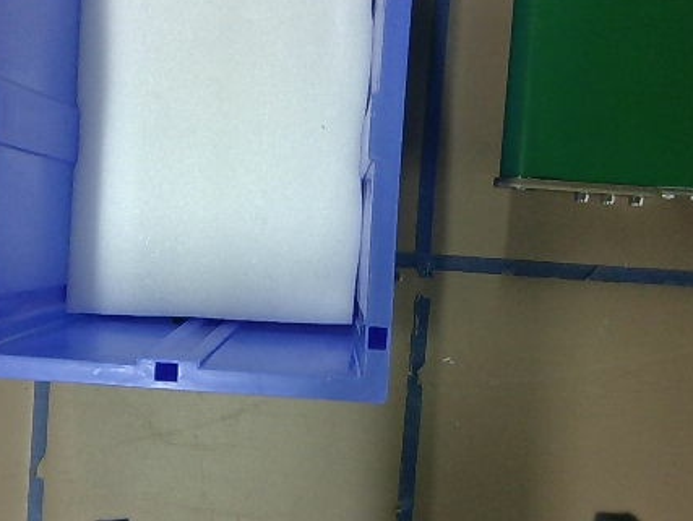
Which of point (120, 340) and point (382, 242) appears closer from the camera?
point (382, 242)

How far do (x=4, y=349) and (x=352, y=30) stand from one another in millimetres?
257

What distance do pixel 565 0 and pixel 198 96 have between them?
0.682ft

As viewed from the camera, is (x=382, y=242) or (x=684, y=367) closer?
(x=382, y=242)

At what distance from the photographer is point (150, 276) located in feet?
1.44

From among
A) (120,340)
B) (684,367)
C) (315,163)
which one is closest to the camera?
(120,340)

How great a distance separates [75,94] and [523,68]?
255 millimetres

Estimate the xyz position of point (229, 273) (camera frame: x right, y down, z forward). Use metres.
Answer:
(-0.069, 0.008, 0.441)

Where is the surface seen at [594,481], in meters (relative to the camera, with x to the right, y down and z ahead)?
(0.156, 0.139, 0.482)

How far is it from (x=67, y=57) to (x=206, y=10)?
3.34 inches

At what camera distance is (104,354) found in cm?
35.9

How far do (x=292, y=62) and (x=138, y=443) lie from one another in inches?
10.27

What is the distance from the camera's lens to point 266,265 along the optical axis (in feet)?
1.45

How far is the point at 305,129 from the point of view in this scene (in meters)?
0.44

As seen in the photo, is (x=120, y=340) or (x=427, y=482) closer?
(x=120, y=340)

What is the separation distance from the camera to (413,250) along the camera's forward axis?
47.5 cm

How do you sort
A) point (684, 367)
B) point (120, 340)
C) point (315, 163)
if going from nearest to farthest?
point (120, 340) < point (315, 163) < point (684, 367)

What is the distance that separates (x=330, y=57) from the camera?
43.6 cm

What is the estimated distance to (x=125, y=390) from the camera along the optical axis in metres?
0.48

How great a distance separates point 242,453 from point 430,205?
7.85 inches

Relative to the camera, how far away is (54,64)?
0.41m

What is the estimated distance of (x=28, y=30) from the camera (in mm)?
375

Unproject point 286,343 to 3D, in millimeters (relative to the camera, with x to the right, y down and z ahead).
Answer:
(-33, 46, 413)
